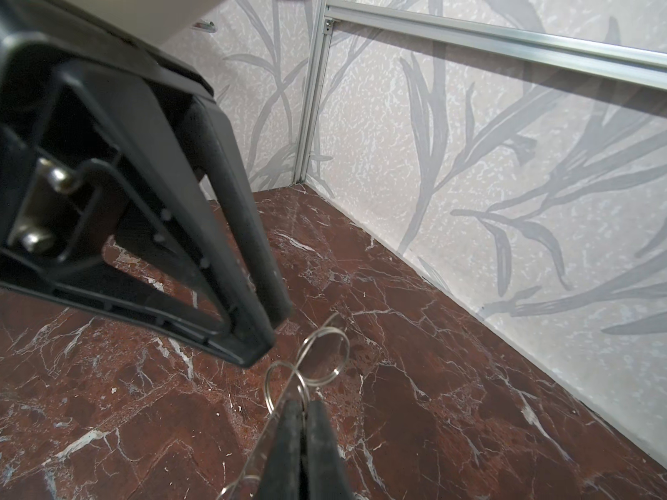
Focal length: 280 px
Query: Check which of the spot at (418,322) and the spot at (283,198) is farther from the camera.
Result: The more distant is the spot at (283,198).
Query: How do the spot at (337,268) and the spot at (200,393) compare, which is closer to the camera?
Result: Looks like the spot at (200,393).
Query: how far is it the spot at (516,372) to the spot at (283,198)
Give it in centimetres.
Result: Best guess: 58.1 cm.
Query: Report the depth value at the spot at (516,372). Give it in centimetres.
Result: Depth: 48.8 cm.
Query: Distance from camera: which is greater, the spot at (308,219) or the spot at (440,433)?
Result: The farther one is the spot at (308,219).
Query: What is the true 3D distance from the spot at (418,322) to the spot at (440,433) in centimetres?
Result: Around 17.2 cm, point to point.
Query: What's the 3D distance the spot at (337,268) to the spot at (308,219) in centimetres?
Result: I'd say 16.8 cm.
